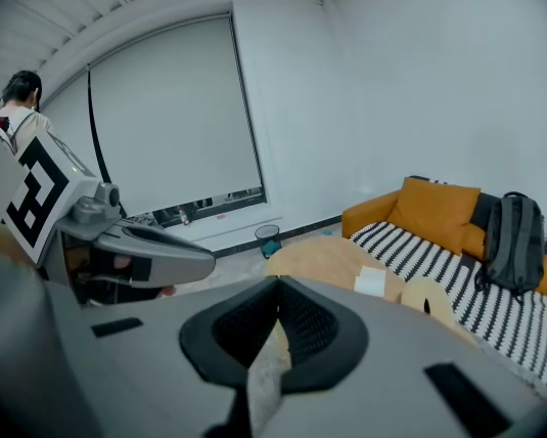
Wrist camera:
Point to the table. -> x=320, y=257
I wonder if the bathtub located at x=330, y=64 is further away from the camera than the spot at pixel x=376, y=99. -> I don't see any bathtub in this image.
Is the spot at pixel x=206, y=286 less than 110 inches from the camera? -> yes
